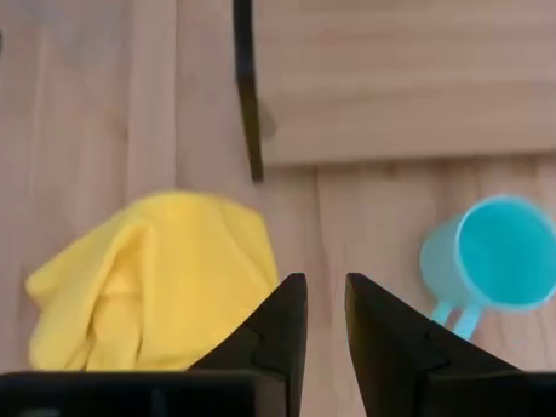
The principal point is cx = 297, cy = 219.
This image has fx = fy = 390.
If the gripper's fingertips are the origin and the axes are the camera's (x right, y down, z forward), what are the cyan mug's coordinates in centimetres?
(18.0, 1.4, 26.6)

